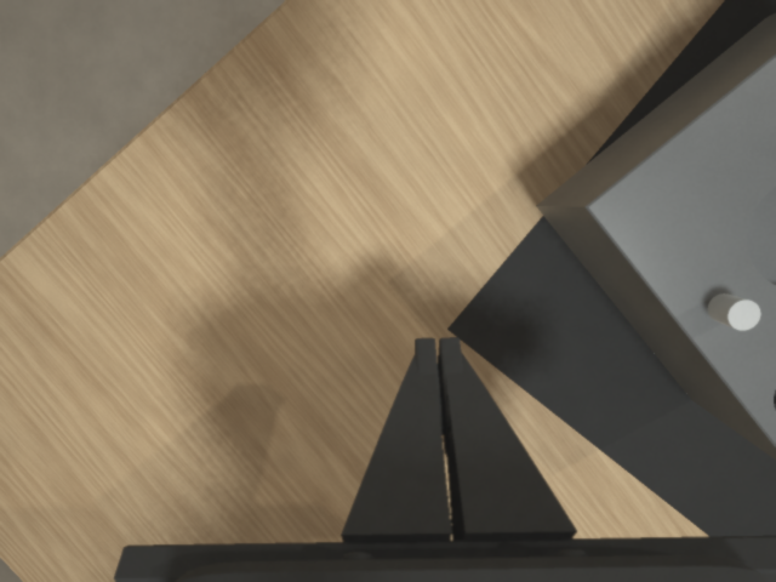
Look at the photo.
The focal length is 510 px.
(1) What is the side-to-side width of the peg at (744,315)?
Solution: ~0.8cm.
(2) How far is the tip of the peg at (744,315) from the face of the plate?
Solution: ~0.9cm.
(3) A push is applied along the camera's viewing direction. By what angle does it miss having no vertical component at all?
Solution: ~80 degrees.
